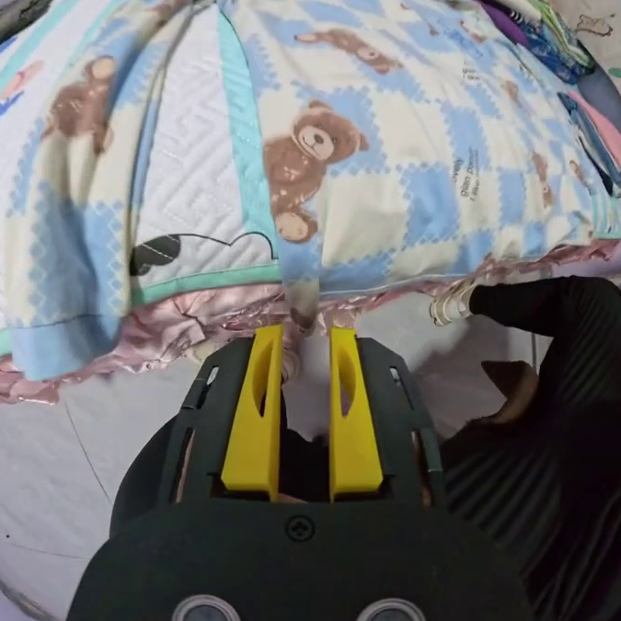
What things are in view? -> bear-print garment or cloth, quilted bedding, pink ruffled fabric, gripper, person's dark-clothed leg, folded fabrics
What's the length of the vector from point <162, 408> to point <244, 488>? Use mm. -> 853 mm
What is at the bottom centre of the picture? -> a black and yellow gripper
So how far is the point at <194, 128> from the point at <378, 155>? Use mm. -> 141 mm
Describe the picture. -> A black gripper with yellow jaws points at a bed or padded surface where a blue and cream checked cloth with brown teddy bears is spread out, with a person in dark clothing at the right.
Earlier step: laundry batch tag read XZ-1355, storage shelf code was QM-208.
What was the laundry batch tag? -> XZ-1355
